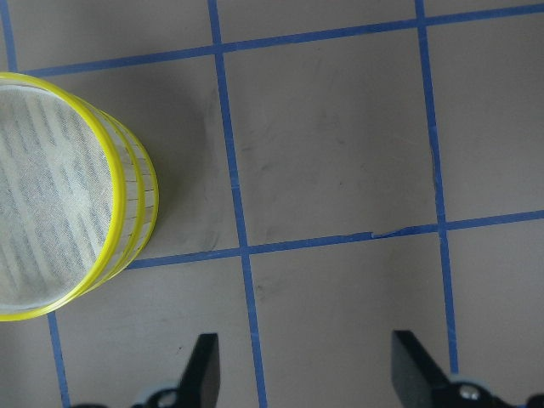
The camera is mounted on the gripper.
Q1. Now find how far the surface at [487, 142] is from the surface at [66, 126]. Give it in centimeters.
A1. 45 centimetres

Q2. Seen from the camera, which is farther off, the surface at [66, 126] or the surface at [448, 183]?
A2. the surface at [448, 183]

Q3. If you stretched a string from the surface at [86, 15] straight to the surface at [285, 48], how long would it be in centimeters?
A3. 23 centimetres

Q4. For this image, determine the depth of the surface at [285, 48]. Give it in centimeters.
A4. 45 centimetres

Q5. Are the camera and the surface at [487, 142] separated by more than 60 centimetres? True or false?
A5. false

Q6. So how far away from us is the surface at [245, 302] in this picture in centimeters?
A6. 47 centimetres

